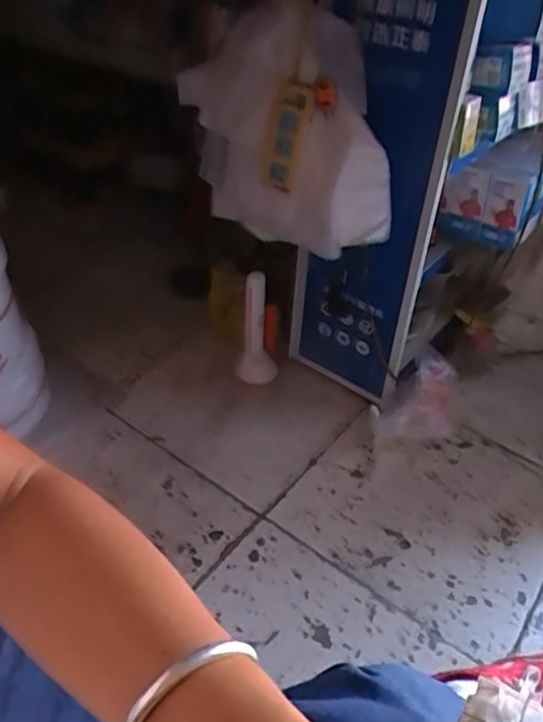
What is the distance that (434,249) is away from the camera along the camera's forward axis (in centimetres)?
128.4

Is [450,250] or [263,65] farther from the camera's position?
[450,250]

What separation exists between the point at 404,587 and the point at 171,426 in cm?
58.1

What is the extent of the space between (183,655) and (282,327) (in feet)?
4.034

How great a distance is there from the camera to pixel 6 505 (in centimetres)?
31.7

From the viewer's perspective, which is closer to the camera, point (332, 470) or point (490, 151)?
point (490, 151)

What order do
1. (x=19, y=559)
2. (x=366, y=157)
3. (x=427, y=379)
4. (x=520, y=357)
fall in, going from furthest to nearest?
1. (x=520, y=357)
2. (x=427, y=379)
3. (x=366, y=157)
4. (x=19, y=559)

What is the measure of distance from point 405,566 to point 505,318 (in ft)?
2.350

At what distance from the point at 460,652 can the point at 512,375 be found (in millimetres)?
739

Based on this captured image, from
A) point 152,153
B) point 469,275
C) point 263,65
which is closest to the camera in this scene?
point 263,65

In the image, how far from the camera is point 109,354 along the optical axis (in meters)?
1.493

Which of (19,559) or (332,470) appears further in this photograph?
(332,470)

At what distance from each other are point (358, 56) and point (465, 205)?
41.8 centimetres

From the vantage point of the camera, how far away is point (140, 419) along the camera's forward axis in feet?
4.443

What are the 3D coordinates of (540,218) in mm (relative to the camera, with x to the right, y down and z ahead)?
(563, -298, 1257)

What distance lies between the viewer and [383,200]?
1.005 meters

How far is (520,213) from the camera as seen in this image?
42.75 inches

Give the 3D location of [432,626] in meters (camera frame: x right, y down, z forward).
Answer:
(0.281, 0.465, 1.058)

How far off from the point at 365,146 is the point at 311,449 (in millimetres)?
661

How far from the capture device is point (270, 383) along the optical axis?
4.772ft

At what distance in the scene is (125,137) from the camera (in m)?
1.796

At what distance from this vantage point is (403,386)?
1.320m

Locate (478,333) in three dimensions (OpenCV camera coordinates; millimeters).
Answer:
(512, -69, 1493)
